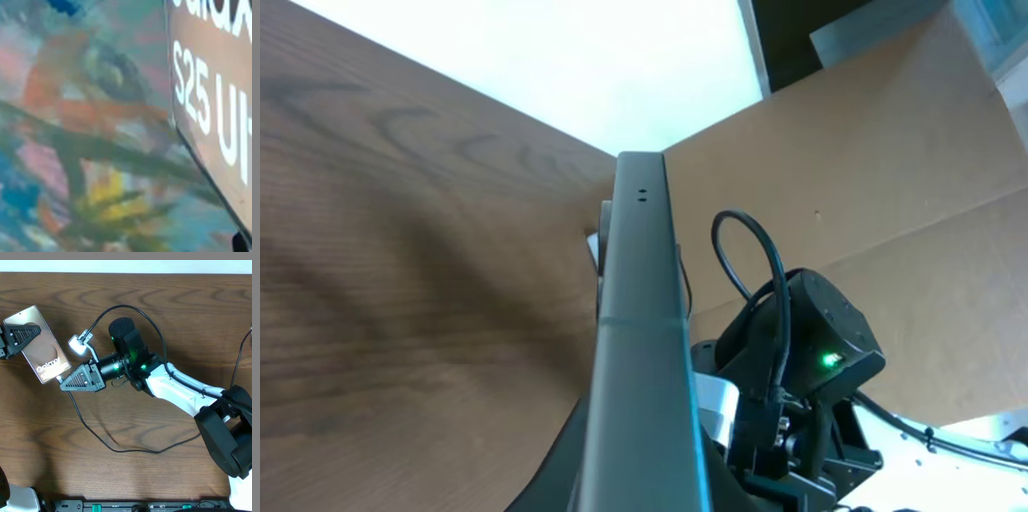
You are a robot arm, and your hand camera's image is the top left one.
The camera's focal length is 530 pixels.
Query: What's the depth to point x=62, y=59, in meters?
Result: About 0.93 meters
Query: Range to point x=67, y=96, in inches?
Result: About 39 inches
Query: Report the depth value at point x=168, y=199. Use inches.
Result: About 46 inches
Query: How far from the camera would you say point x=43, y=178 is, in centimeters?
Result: About 120 centimeters
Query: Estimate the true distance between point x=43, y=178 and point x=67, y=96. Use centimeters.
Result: About 27 centimeters
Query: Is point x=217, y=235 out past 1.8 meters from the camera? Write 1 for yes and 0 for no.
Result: 0
